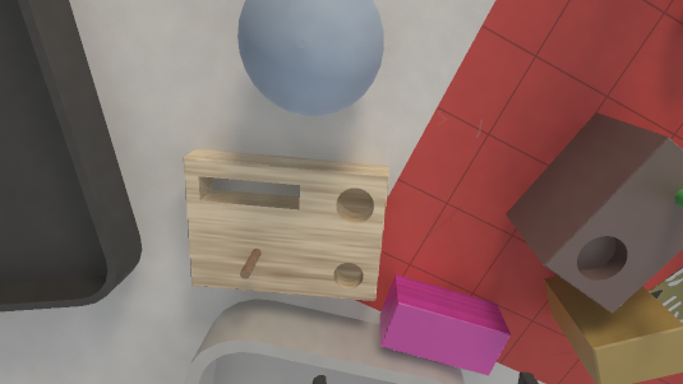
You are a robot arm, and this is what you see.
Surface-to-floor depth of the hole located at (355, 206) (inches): 0.6 inches
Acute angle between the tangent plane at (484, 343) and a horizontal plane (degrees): 0 degrees
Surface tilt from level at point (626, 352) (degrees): 0 degrees
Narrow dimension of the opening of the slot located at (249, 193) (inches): 0.5 inches
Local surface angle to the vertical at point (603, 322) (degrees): 0 degrees
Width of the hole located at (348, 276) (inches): 0.6 inches
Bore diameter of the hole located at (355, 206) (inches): 0.7 inches
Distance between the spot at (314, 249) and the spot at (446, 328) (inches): 3.0 inches
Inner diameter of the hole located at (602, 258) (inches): 0.8 inches
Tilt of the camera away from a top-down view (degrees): 19 degrees
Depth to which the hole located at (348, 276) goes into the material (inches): 0.4 inches
